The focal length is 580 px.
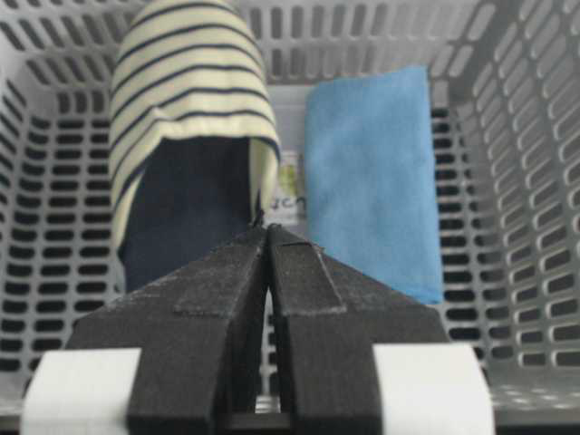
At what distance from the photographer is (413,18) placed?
42.0 centimetres

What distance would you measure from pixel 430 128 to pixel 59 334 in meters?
0.288

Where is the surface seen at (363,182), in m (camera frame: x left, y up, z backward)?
(-0.051, 0.019, -0.352)

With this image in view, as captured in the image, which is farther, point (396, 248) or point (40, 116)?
point (40, 116)

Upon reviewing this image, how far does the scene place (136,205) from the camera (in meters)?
0.355

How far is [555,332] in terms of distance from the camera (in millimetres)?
369

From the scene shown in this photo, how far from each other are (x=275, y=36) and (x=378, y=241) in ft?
0.628

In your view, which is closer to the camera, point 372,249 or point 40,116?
point 372,249

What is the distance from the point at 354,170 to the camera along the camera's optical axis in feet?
1.164

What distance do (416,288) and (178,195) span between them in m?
0.152

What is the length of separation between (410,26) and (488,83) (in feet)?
0.263

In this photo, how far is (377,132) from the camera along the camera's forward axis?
358 mm

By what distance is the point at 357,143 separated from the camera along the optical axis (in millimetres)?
359

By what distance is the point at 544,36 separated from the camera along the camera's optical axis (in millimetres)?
365

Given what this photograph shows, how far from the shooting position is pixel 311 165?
1.188ft

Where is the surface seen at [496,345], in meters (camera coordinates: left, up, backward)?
(-0.159, -0.097, -0.422)

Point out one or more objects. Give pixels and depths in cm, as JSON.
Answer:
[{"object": "cloth", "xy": [372, 173], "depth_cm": 35.2}]
